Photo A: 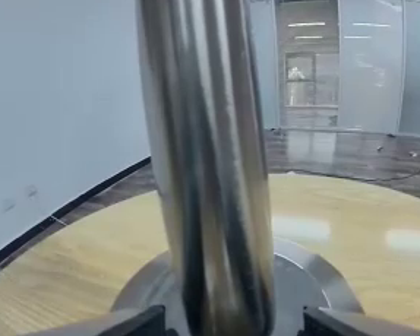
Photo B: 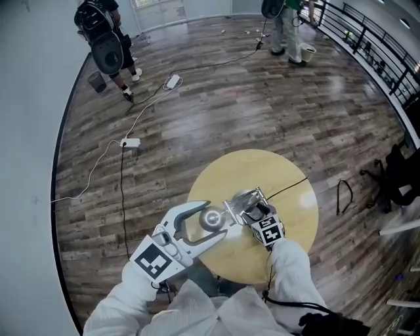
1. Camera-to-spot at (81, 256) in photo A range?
About 212 millimetres.
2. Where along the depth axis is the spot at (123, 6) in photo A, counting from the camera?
About 2398 millimetres.
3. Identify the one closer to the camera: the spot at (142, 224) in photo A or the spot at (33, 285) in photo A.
The spot at (33, 285) in photo A.
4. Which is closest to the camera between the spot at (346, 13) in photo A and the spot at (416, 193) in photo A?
The spot at (416, 193) in photo A.
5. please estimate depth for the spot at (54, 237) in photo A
About 245 millimetres.
